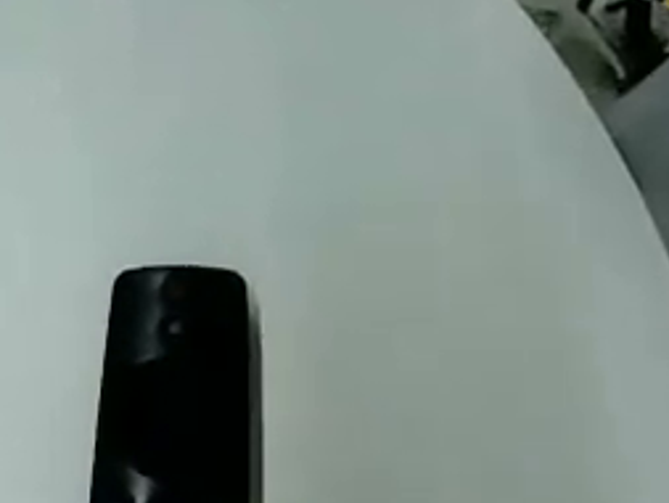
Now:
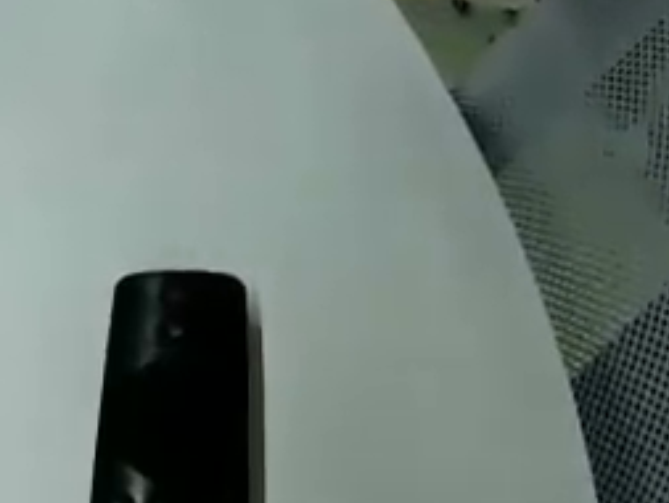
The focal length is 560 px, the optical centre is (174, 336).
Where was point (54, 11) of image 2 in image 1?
out of view
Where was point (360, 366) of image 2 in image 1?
[589, 364]
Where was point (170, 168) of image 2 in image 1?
[409, 167]
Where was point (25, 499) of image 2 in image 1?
[348, 493]
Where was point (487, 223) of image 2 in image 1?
[649, 243]
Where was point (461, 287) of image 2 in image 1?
[641, 298]
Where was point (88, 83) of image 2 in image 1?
[300, 70]
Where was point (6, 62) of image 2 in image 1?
[202, 36]
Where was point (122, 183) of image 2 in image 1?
[371, 178]
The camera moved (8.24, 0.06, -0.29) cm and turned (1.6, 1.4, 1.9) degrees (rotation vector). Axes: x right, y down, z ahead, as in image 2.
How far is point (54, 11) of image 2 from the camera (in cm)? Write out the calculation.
Match in image 1: out of view, so can't triangulate
Estimated depth ≈ 25.9 cm
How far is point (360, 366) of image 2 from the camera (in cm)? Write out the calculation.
Match in image 1: (589, 364)
Lens distortion: too large to triangulate
Estimated depth ≈ 15.8 cm
